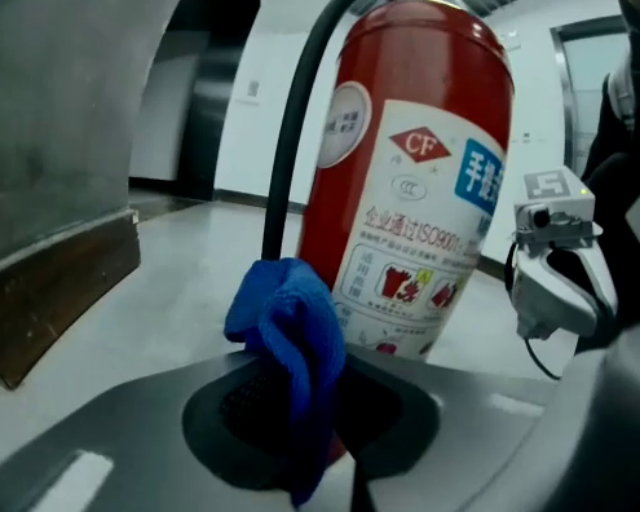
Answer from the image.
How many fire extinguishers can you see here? There is one fire extinguisher.
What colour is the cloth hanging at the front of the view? Bright blue
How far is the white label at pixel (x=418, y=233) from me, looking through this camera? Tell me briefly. I'd say 3.2 inches.
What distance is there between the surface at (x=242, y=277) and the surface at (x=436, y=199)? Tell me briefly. Best guess: 20.7 inches.
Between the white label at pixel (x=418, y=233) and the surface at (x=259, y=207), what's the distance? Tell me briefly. Somewhere around 95.0 inches.
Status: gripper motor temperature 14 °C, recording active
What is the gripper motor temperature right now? 14 °C
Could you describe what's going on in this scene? A fire extinguisher with Chinese labels stands in a pale-floored indoor space, with a cloth bunched up near its black hose. The dark gripper fills the bottom of the view, and on the right there is a white handheld device with a square black-and-white marker on top. Light walls and doorways are visible behind.
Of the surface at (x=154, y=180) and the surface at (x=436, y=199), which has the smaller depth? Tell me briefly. The nearer one is the surface at (x=436, y=199).
